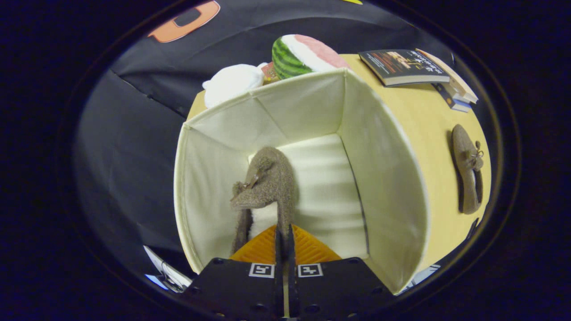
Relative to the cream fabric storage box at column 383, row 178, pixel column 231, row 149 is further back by 12 cm.
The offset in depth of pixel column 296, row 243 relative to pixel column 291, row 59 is -9 cm.
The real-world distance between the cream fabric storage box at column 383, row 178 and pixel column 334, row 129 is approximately 14 cm.
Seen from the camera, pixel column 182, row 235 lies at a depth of 9 cm.
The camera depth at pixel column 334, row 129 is 23 cm.
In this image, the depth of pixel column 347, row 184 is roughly 21 cm.
